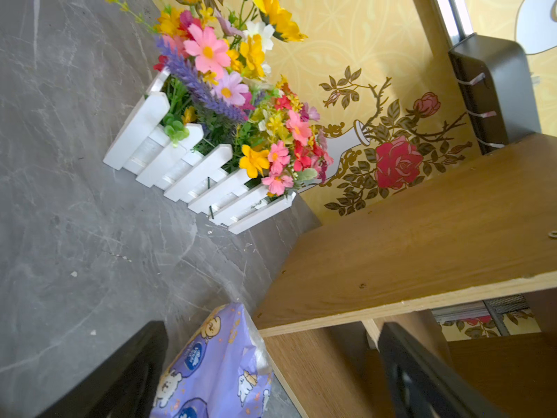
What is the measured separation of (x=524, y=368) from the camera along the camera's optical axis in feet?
1.293

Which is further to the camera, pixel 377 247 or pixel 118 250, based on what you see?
pixel 377 247

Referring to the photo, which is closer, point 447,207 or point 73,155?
point 73,155

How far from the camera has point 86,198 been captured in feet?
0.738

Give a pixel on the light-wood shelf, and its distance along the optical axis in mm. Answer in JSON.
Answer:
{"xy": [421, 235], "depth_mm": 276}

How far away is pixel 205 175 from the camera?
0.266 metres

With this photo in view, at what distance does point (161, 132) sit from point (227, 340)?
210 millimetres

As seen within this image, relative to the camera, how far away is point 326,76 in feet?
1.567

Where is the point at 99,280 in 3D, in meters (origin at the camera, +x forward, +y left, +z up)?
(0.211, 0.166, -0.062)

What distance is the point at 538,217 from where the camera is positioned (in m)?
0.207

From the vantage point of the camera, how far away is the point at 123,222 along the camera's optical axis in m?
0.245

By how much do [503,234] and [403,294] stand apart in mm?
97

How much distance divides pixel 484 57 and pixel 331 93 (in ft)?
0.801

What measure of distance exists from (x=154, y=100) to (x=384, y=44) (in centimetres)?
43.6

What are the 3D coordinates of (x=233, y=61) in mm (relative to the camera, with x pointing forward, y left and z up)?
(202, 40, 123)

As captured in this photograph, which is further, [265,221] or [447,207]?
[265,221]

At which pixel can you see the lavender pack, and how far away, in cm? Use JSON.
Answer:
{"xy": [219, 370], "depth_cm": 22.9}

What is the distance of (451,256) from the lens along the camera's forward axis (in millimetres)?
224

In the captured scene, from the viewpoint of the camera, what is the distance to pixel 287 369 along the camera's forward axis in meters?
0.329
